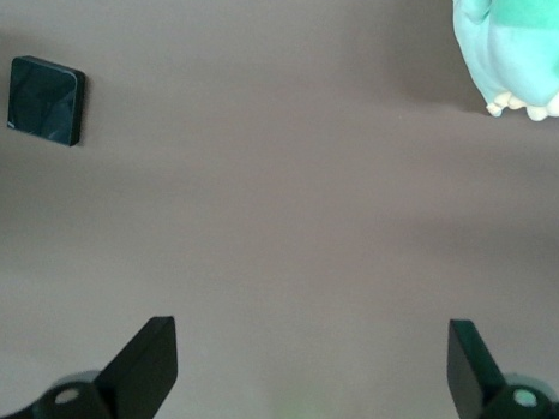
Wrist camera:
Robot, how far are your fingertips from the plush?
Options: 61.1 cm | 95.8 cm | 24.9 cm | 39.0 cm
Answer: 24.9 cm
